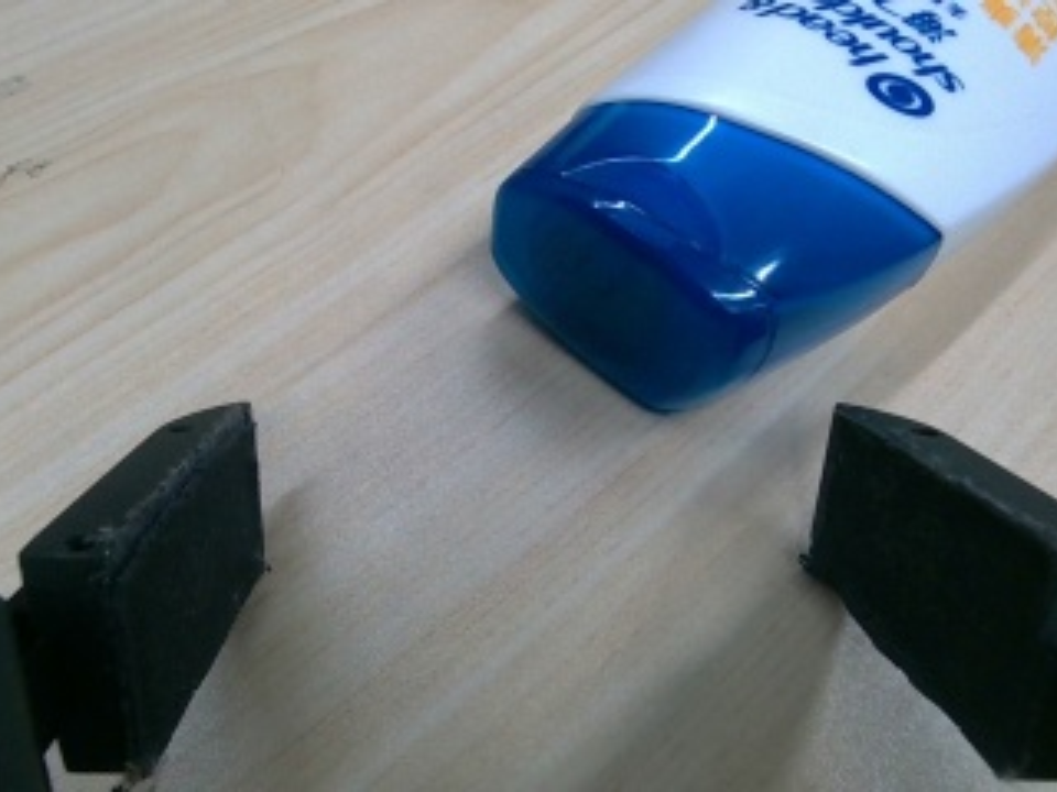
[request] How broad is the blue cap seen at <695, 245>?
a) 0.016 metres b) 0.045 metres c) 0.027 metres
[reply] b
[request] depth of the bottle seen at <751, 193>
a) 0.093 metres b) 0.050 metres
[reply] a
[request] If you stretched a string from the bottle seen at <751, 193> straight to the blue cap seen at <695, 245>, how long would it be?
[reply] 0.011 metres
